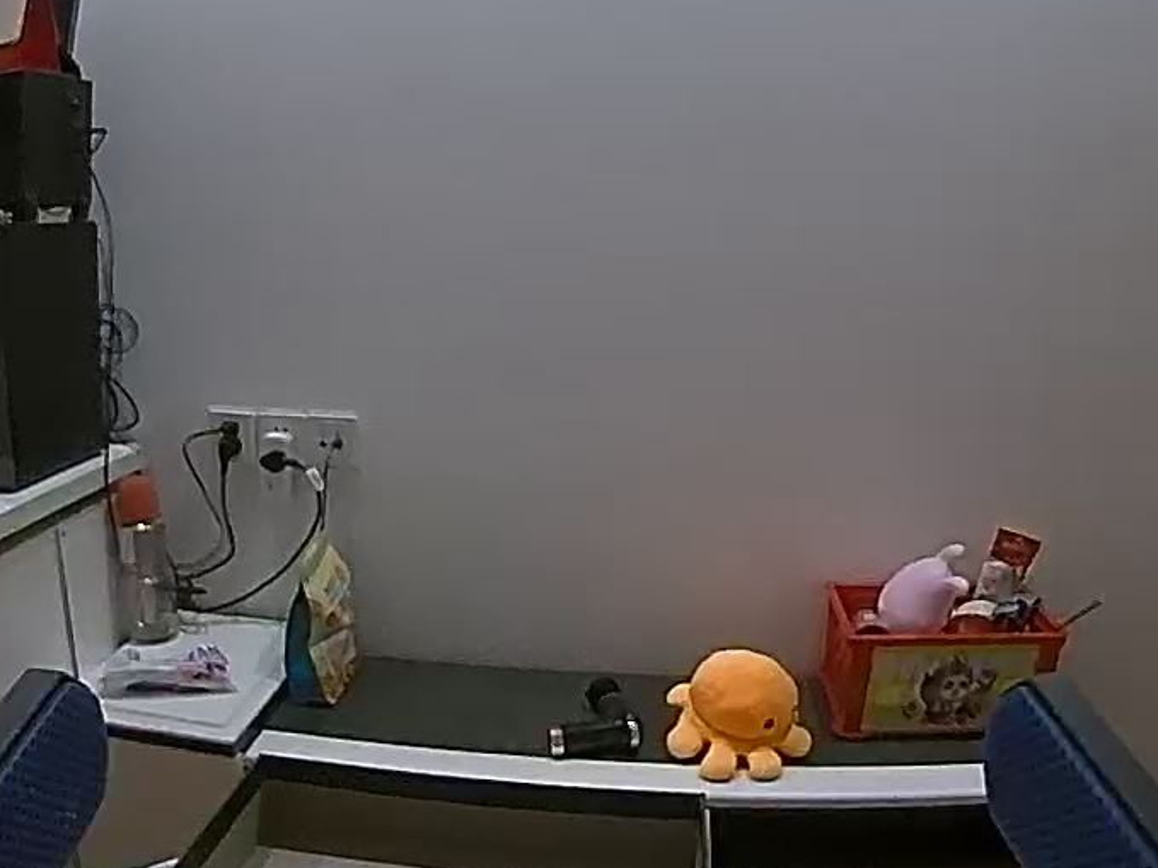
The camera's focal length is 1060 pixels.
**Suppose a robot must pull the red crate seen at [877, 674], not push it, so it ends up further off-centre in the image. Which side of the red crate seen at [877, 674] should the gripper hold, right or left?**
right

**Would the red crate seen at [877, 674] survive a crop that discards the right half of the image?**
no

